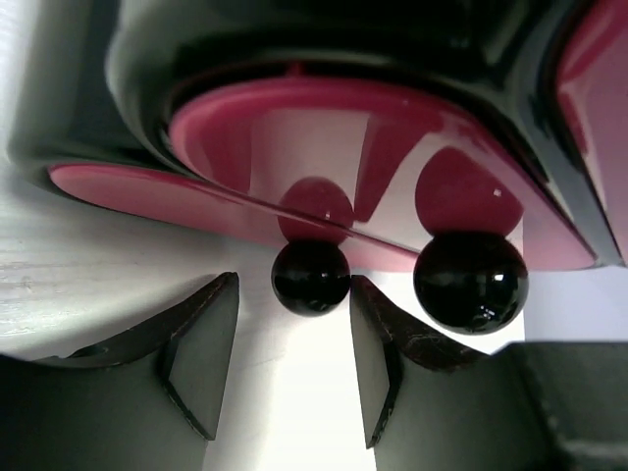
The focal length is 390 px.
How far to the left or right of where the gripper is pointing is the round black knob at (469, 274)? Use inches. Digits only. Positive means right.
1.9
